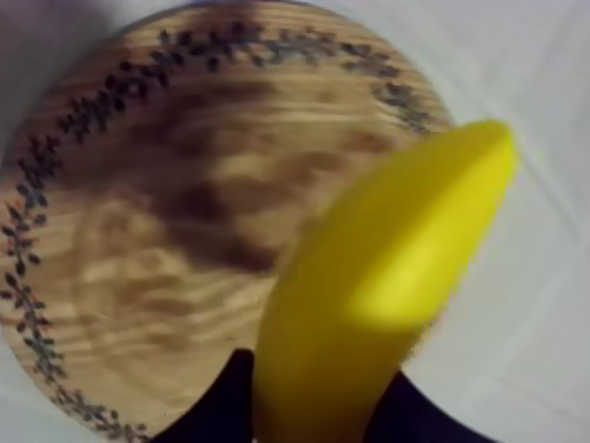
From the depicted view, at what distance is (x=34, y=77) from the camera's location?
19.6 cm

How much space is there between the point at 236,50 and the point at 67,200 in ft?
0.384

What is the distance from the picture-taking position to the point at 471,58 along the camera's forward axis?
11.04 inches

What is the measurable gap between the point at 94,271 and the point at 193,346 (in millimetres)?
80

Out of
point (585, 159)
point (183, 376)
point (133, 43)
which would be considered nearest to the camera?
point (133, 43)

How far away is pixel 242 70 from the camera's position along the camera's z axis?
22.6 cm

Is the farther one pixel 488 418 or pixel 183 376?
pixel 488 418

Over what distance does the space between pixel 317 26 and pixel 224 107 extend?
66 millimetres

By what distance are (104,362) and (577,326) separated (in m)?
0.491

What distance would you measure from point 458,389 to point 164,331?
28.9 cm

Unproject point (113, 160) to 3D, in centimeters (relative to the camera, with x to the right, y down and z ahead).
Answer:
(-9.3, -3.1, 21.9)

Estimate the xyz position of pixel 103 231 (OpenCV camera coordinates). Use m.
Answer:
(-0.104, 0.005, 0.231)

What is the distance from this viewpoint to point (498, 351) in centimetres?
40.1

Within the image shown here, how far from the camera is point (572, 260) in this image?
40.0cm

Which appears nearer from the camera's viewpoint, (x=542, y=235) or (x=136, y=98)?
(x=136, y=98)

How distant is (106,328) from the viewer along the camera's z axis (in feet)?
0.819

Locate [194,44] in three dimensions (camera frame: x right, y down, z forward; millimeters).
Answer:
(-50, -89, 212)

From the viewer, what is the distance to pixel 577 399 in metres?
0.530

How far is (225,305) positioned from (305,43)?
160 mm

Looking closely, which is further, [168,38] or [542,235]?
[542,235]

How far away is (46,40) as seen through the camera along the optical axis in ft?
0.630

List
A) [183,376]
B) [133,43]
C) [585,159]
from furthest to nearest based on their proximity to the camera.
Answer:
[585,159]
[183,376]
[133,43]

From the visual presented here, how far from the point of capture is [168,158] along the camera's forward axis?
0.231 metres
